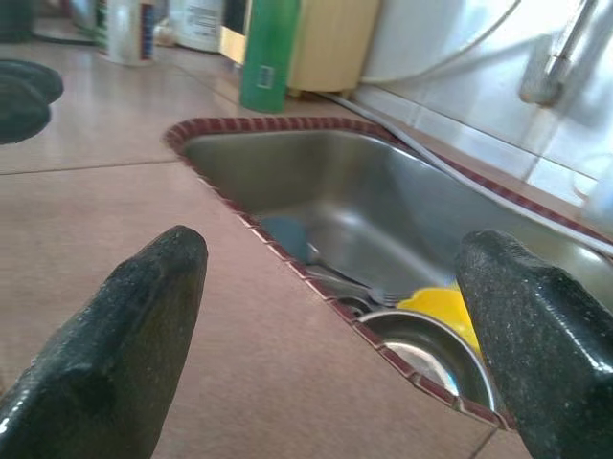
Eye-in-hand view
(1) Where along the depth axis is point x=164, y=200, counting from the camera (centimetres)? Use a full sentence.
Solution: From the lens, point x=164, y=200 is about 27.5 cm away.
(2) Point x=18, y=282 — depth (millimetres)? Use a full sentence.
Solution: Point x=18, y=282 appears at a camera distance of 184 mm.
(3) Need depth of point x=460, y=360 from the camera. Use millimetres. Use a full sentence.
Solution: The camera sees point x=460, y=360 at a depth of 341 mm.
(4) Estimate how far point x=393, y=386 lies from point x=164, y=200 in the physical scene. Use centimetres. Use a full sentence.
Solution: The direct distance between point x=164, y=200 and point x=393, y=386 works out to 19.4 cm.
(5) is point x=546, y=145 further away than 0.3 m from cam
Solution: yes
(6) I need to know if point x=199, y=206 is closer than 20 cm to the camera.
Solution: no
